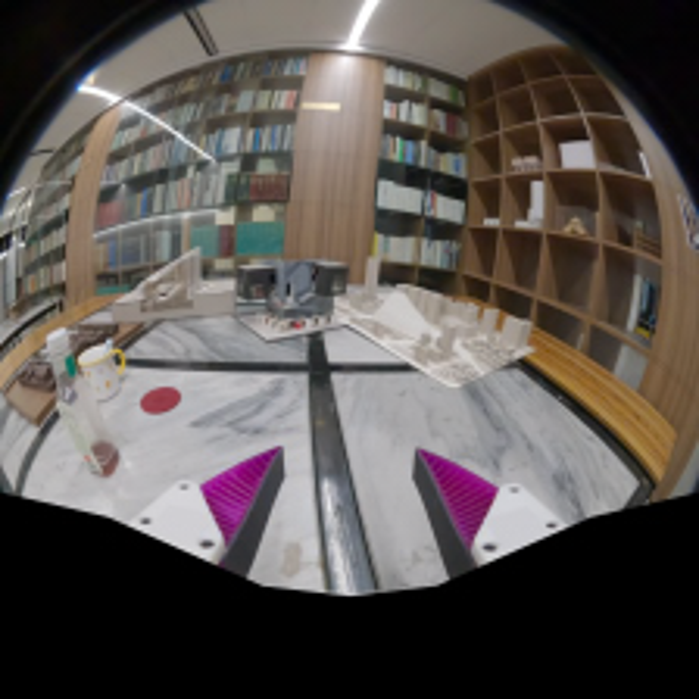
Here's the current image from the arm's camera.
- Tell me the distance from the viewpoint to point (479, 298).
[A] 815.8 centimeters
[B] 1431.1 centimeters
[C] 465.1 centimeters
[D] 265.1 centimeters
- D
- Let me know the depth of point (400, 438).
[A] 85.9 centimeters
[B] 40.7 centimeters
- B
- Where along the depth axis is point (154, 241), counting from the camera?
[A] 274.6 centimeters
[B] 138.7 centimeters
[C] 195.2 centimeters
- C
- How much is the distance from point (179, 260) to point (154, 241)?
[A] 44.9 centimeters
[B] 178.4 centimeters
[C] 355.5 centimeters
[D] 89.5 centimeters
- B
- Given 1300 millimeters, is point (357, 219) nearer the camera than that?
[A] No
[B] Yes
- A
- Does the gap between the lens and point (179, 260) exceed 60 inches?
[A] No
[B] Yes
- A
